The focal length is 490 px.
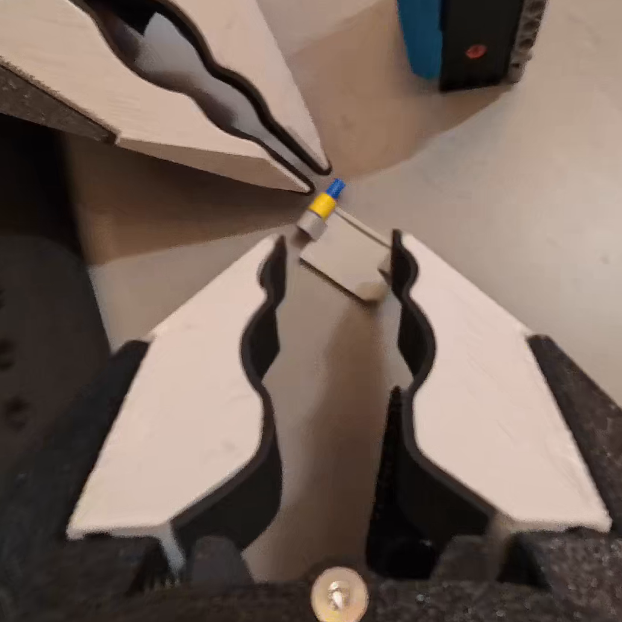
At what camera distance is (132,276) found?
193 millimetres

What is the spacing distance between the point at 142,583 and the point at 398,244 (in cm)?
9.2

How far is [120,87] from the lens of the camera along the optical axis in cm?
14.1

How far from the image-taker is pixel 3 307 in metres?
0.177

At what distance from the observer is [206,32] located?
14.1cm

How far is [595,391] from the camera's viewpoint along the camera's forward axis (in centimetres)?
7.9

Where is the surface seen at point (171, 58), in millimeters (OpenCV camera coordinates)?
(-60, -113, 214)

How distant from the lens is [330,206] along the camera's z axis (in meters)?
0.179

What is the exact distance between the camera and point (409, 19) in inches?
6.04

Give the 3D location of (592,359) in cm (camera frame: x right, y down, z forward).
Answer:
(9.5, 1.5, 15.7)

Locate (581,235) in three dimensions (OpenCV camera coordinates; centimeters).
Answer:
(9.8, -2.8, 16.7)

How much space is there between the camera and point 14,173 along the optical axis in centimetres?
19.4

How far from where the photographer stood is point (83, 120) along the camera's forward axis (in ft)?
0.464
